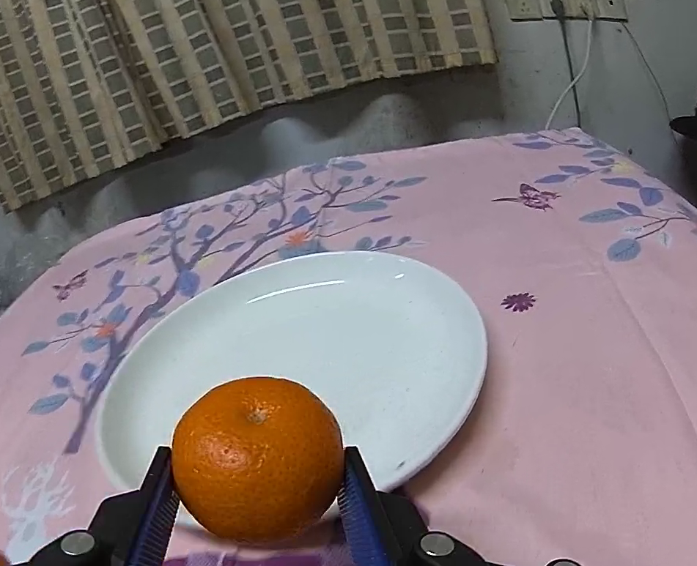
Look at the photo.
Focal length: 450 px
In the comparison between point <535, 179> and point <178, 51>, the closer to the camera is point <535, 179>.
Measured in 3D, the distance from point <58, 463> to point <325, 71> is 0.917 m.
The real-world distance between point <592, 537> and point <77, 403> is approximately 0.387 m.
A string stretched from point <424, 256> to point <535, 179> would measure 0.209 m.
